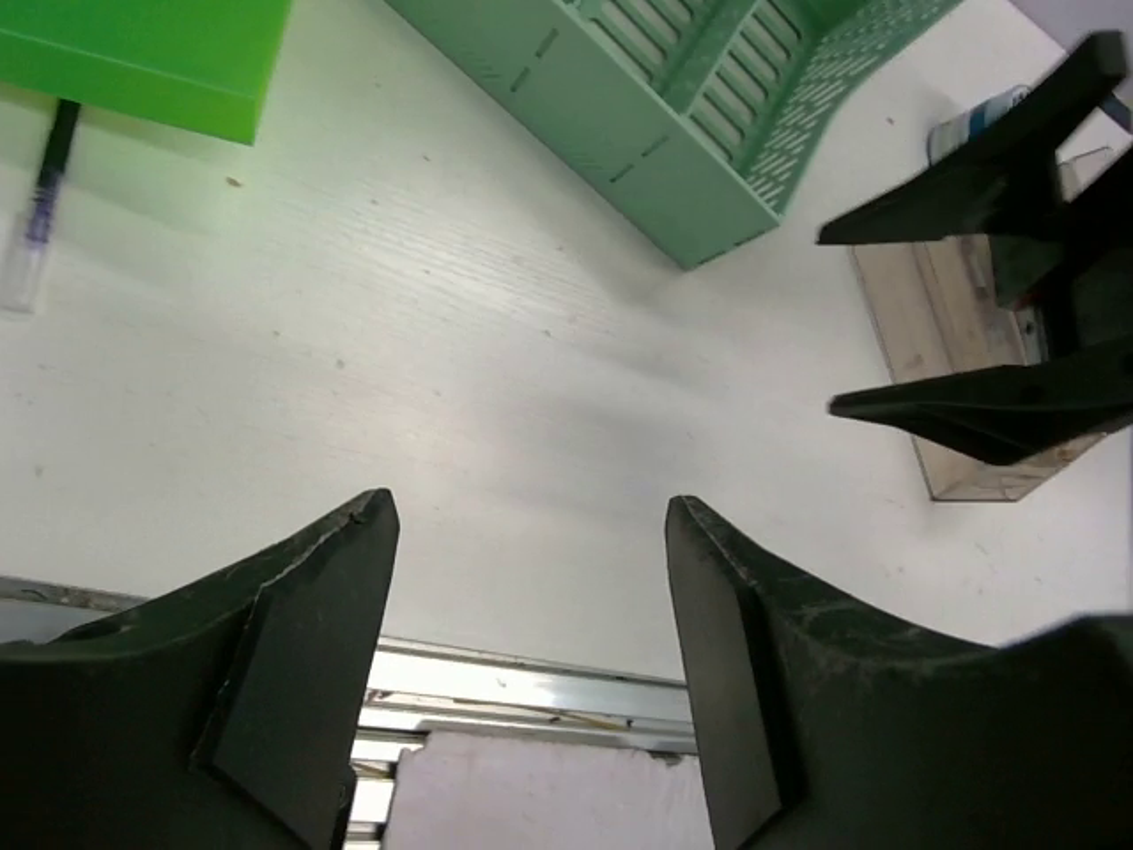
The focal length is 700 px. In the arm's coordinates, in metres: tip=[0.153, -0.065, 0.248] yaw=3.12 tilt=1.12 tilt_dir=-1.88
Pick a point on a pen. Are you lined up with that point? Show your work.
Pen: at (39, 202)
Going straight down, the gripper lands at: (318, 528)
Gap right in the image ≈ -0.131 m
Gap up in the image ≈ 0.145 m
Image right, in the arm's axes = (cos(yaw), sin(yaw)) = (cos(3.12), sin(3.12)) = (-1.000, 0.022)
Image up, in the arm's axes = (-sin(yaw), cos(yaw)) = (-0.022, -1.000)
Move = gap right × image right + gap up × image up = -0.131 × (-1.000, 0.022) + 0.145 × (-0.022, -1.000) = (0.128, -0.148) m
Goal = tip + move = (0.153, -0.065) + (0.128, -0.148) = (0.281, -0.213) m
Distance to move = √(0.128² + (-0.148)²) = 0.196 m
Lined up (within 0.02 m)? 0.196 ≥ 0.02, so no
